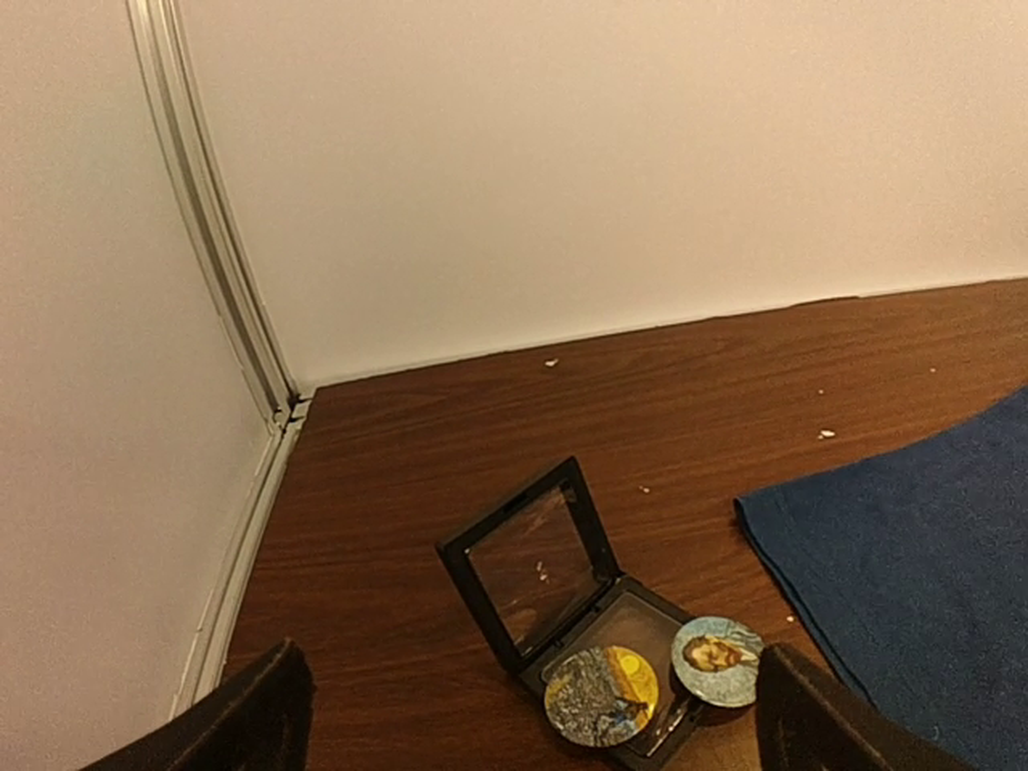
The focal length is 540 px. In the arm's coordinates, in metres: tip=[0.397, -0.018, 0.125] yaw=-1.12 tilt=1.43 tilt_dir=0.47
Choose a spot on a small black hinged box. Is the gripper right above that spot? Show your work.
Small black hinged box: at (543, 587)
Going straight down, the gripper lands: below the image
Gap right in the image ≈ -0.007 m
Gap up in the image ≈ 0.090 m
Image right, in the arm's axes = (cos(yaw), sin(yaw)) = (cos(-1.12), sin(-1.12)) = (0.436, -0.900)
Image up, in the arm's axes = (-sin(yaw), cos(yaw)) = (0.900, 0.436)
Move = gap right × image right + gap up × image up = -0.007 × (0.436, -0.900) + 0.090 × (0.900, 0.436) = (0.078, 0.046) m
Target = tip + move = (0.397, -0.018) + (0.078, 0.046) = (0.475, 0.028) m
Length of the move = √(0.078² + 0.046²) = 0.091 m
Lined up (within 0.02 m)? 0.091 ≥ 0.02, so no
